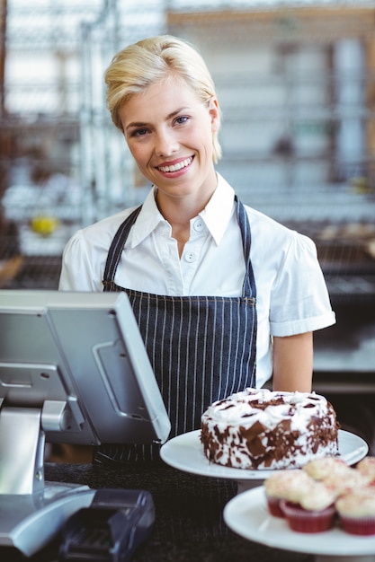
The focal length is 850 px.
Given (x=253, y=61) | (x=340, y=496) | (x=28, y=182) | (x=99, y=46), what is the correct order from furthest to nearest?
(x=253, y=61), (x=28, y=182), (x=99, y=46), (x=340, y=496)

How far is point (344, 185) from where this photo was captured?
3.97 m

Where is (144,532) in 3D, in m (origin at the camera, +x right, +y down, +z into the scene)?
(-0.06, 0.36, 1.21)

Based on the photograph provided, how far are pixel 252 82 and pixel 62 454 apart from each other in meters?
1.58

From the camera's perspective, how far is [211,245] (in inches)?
70.3

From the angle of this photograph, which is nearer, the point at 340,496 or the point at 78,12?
the point at 340,496

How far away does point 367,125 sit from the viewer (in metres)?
4.94

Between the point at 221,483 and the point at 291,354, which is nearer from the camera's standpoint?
the point at 221,483

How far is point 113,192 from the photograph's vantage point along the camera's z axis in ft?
11.1

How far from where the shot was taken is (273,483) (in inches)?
44.2

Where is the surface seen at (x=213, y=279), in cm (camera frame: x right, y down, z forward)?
(5, 0, 177)

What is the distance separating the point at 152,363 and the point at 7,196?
2419mm

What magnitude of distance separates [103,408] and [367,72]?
7.94ft

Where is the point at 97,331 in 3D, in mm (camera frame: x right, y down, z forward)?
(-124, 70, 1179)

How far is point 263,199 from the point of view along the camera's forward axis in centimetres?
347

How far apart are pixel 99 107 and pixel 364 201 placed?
3.58 feet

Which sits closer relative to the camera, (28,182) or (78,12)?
(78,12)

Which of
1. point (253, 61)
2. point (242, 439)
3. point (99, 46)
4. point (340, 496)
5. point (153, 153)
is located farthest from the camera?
point (253, 61)

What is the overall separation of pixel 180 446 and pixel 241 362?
349 mm

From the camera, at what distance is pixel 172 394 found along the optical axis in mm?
1720

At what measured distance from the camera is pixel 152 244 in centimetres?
183

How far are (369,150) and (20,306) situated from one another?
11.5 ft

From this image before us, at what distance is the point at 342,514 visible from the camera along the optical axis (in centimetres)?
104
